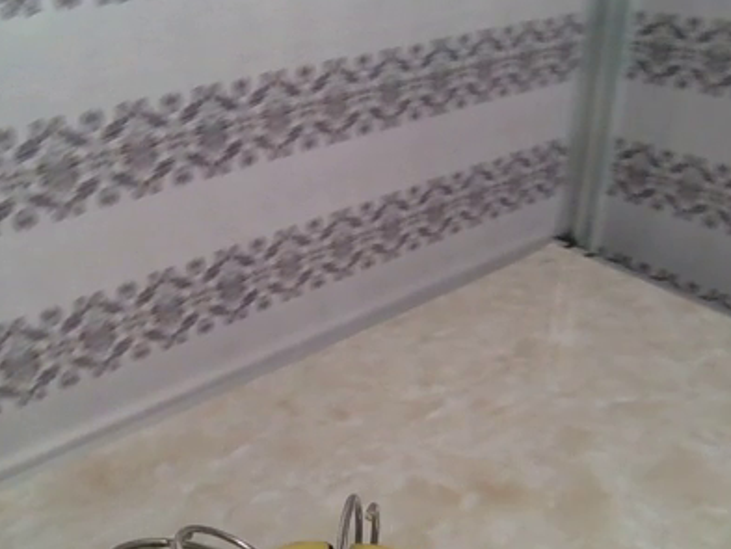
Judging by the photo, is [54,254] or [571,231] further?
[571,231]

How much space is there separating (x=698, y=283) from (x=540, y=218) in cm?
18.6

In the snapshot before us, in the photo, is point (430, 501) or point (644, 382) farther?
point (644, 382)

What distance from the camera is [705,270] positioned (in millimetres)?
801

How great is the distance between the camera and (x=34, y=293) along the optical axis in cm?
51.2

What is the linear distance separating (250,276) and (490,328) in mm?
227

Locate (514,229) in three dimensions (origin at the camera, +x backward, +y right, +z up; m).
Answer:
(-0.848, 0.169, 0.050)

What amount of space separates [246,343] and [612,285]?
0.375 metres

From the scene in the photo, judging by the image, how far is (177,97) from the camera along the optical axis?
1.748ft

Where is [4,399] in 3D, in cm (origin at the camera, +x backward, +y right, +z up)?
(-52.2, -26.6, -9.2)

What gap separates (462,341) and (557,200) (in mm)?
295

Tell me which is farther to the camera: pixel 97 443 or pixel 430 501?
pixel 97 443

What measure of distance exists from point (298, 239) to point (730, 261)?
456 millimetres

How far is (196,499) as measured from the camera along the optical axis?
1.623ft

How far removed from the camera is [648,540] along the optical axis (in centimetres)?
46.1

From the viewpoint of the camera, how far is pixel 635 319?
69.4 cm

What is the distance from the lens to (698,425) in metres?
0.560

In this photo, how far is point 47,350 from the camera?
53.2 centimetres

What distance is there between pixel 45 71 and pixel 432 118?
14.09 inches

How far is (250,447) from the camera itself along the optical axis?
0.542 m

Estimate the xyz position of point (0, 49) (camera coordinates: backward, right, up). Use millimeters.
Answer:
(-449, -225, 139)

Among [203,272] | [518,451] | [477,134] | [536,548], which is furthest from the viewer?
[477,134]

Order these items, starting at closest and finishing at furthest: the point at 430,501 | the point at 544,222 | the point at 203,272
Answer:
the point at 430,501 < the point at 203,272 < the point at 544,222
